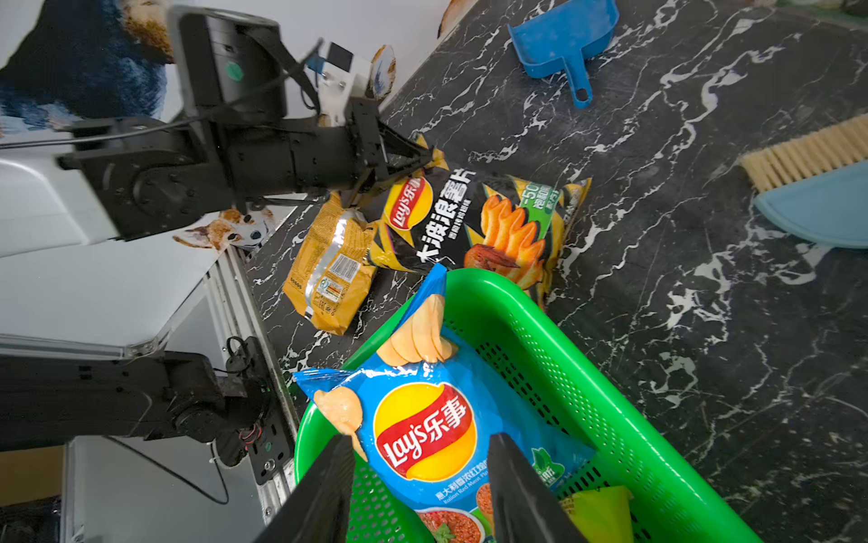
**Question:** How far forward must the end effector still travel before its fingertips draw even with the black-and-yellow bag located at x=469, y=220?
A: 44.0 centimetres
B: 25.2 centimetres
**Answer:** B

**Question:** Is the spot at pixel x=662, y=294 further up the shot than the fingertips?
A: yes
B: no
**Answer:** A

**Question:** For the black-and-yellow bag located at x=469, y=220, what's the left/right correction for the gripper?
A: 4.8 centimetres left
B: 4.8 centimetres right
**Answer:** B

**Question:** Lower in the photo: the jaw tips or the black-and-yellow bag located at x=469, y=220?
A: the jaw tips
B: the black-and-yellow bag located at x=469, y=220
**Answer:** A

